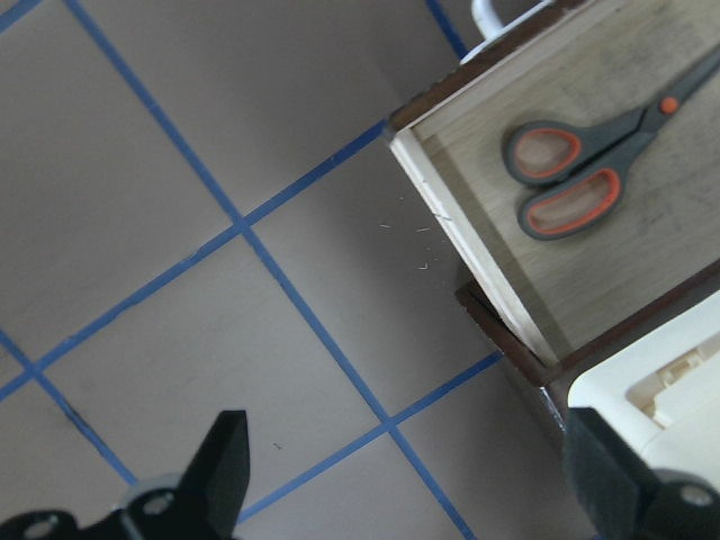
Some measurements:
From the wrist camera view, how far is the scissors at (586, 162) from the fingertips? Roughly is fine. Answer: Around 25 cm to the scissors at (586, 162).
